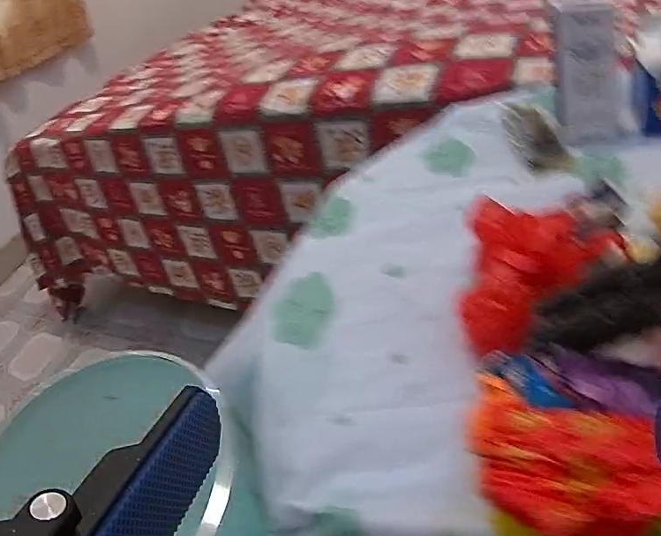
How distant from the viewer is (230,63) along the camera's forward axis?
113.8 cm

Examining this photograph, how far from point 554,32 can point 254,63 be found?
2.445 ft

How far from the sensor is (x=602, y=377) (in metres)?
0.205

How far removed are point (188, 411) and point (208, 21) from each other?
332.9cm

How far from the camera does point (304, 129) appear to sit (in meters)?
0.806

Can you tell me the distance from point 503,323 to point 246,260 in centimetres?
84.2

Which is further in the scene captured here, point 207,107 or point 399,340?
point 207,107

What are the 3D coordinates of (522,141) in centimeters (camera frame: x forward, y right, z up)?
(44.7, 16.6, 11.1)

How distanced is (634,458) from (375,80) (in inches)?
27.42

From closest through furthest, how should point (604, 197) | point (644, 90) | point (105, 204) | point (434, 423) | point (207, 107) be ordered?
point (434, 423)
point (604, 197)
point (644, 90)
point (207, 107)
point (105, 204)

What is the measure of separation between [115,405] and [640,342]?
37.4 cm

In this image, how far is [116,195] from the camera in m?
1.132

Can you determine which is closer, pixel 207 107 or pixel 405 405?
pixel 405 405

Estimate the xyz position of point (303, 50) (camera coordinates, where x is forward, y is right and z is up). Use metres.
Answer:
(0.987, -0.063, 0.412)

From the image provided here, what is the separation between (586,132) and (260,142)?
550 millimetres

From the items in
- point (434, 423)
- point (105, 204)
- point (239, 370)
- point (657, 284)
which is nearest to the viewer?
point (657, 284)

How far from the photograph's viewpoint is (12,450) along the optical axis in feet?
1.156

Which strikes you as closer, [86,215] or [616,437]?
[616,437]

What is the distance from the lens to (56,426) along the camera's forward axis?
38.5 centimetres

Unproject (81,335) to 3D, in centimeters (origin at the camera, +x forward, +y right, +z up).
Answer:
(155.0, -77.5, -20.9)

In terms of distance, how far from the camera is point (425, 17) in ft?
3.404

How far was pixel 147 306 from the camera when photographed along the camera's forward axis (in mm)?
1565

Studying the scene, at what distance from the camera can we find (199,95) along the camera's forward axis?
3.123 ft
